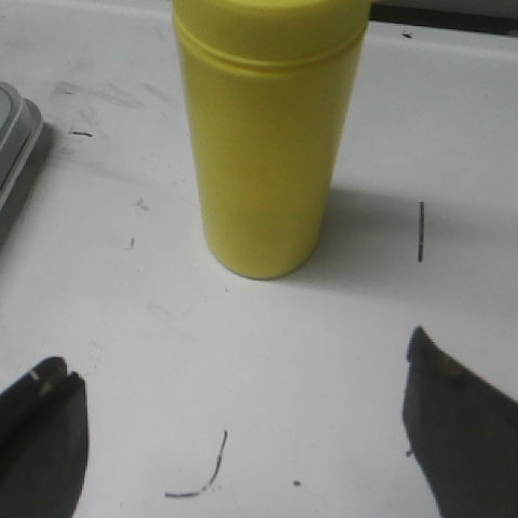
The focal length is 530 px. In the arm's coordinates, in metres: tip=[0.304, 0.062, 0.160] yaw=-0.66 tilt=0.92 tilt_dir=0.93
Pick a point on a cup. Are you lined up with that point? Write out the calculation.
Cup: at (269, 65)
Going straight down, the gripper lands at: (255, 486)
Offset right in the image ≈ 0.010 m
Offset up in the image ≈ 0.094 m
Image right, in the arm's axes = (cos(yaw), sin(yaw)) = (cos(-0.66), sin(-0.66)) = (0.790, -0.613)
Image up, in the arm's axes = (-sin(yaw), cos(yaw)) = (0.613, 0.790)
Move = offset right × image right + offset up × image up = 0.010 × (0.790, -0.613) + 0.094 × (0.613, 0.790) = (0.066, 0.068) m
New position = tip + move = (0.304, 0.062) + (0.066, 0.068) = (0.370, 0.130) m
Length of the move = √(0.066² + 0.068²) = 0.095 m
Lined up (within 0.02 m)? 0.095 ≥ 0.02, so no
